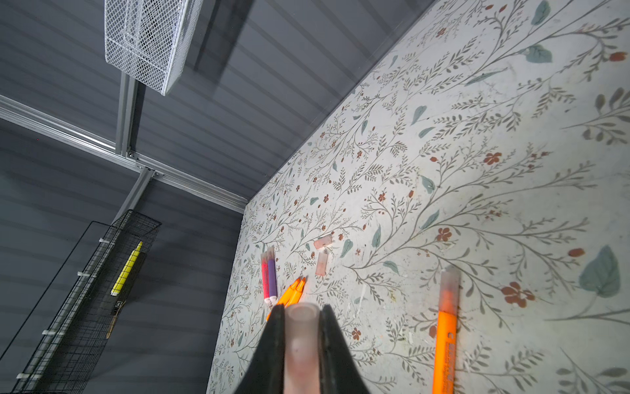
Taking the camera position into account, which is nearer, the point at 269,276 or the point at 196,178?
the point at 269,276

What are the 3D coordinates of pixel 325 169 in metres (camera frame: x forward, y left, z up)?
(0.505, -0.050, 0.049)

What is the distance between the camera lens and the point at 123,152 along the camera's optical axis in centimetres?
74.9

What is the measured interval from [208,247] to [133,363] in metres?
0.348

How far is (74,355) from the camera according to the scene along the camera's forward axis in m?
0.520

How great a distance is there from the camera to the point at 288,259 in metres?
0.499

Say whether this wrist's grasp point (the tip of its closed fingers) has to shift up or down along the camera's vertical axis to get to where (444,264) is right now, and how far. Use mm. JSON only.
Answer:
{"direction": "down", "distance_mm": 22}

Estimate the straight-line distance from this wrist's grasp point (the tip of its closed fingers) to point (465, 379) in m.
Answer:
0.197

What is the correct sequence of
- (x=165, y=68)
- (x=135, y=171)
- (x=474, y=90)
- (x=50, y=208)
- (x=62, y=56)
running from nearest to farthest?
(x=474, y=90) < (x=165, y=68) < (x=62, y=56) < (x=50, y=208) < (x=135, y=171)

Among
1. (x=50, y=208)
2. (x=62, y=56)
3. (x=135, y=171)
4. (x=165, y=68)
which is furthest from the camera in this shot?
(x=135, y=171)

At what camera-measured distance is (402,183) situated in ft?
1.040

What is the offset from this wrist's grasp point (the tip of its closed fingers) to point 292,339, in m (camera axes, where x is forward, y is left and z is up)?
(-0.021, 0.003, 0.005)

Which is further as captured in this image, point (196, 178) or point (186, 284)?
point (196, 178)

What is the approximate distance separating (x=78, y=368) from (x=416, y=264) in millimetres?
772

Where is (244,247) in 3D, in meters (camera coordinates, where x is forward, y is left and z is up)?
(0.756, 0.201, -0.177)

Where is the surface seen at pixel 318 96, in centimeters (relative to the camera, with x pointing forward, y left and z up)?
(59.7, -4.1, 24.3)

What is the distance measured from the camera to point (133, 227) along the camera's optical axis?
2.275ft

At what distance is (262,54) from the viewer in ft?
1.707

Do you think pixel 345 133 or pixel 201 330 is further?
pixel 201 330

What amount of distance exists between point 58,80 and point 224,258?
0.676 m

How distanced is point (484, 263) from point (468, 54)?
0.266 metres

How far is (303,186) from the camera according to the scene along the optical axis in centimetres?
56.9

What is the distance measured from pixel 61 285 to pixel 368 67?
3.030ft

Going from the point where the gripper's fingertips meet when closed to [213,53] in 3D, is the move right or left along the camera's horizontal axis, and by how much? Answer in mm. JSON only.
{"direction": "left", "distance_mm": 213}

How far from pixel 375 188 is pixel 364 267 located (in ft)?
0.386

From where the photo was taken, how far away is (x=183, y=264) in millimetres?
747

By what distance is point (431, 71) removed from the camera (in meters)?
0.347
